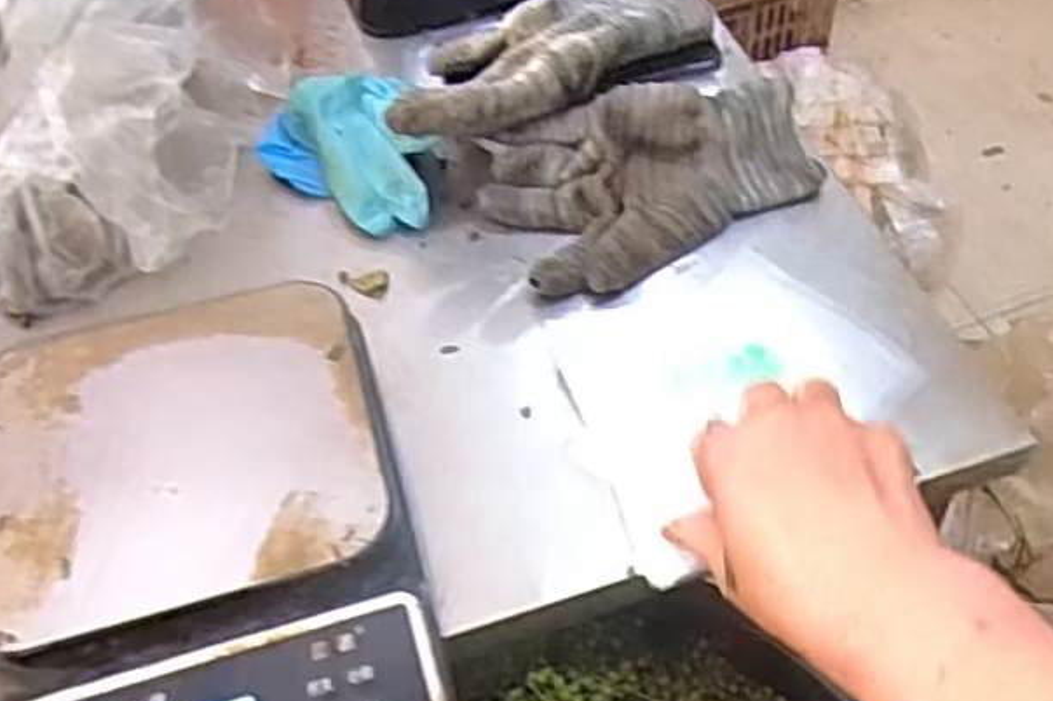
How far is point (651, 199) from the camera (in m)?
0.512
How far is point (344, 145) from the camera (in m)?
0.530
